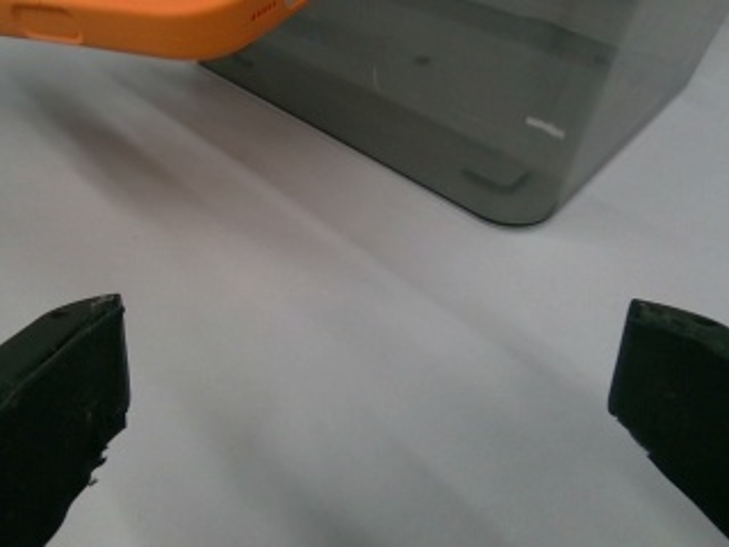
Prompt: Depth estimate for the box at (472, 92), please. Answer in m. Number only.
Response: 0.167

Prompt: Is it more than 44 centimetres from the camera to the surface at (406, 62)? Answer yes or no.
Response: no

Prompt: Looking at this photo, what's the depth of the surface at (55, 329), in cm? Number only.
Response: 6.4

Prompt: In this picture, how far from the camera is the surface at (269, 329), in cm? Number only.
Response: 16.6

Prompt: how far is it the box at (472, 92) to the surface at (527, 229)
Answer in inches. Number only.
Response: 2.3

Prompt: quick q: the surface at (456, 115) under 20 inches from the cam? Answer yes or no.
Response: yes

